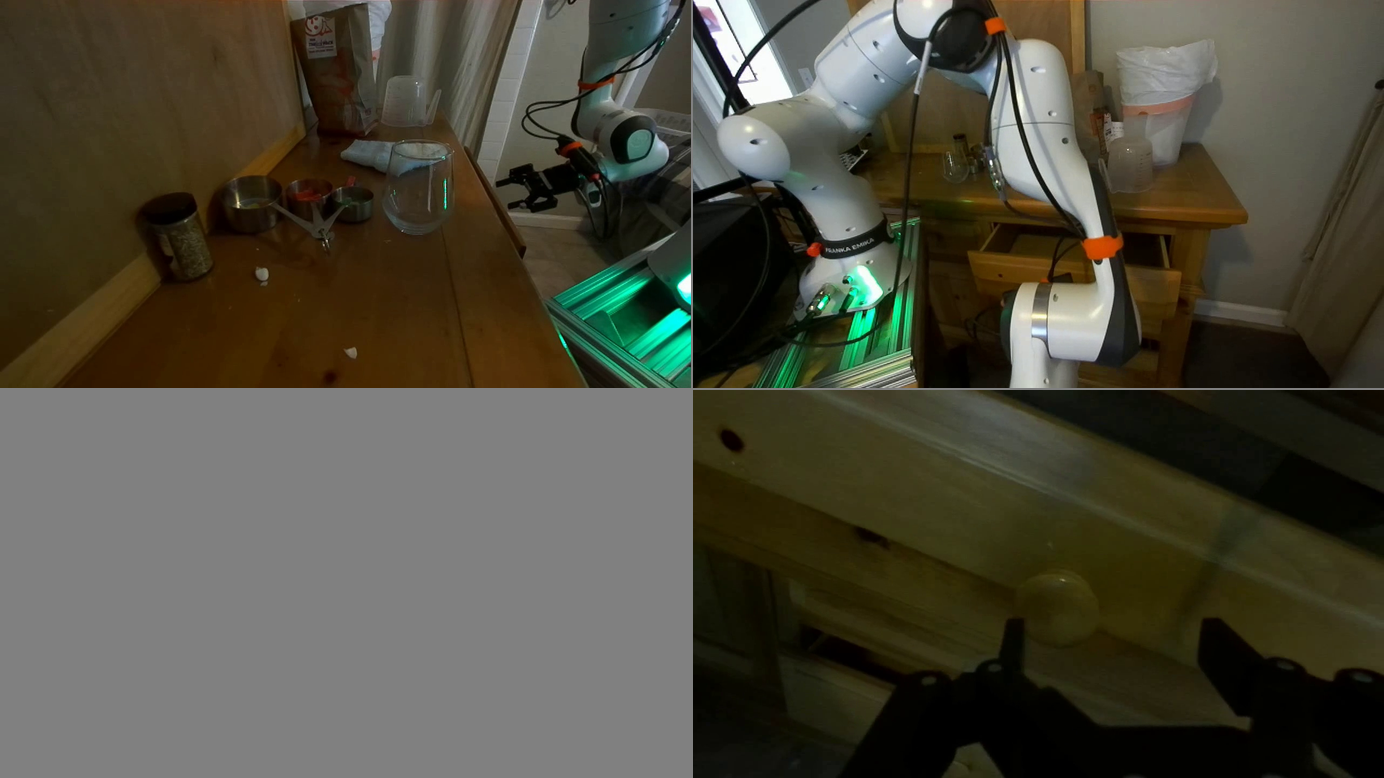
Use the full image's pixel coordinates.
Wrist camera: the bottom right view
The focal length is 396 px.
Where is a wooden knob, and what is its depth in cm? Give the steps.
Position in the image: (1060, 608)
Edges: (1037, 575), (1079, 642)
Size in the image = sqrt((1079 - 1037)^2 + (642 - 575)^2) = 79 px
Physical size: about 4.3 cm
Distance = focal length * physical size / size in the image = 396 * 4.3 / 79 = 21.6 cm
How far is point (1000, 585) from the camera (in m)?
0.224
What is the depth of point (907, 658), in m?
0.498
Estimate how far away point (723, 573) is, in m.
0.469
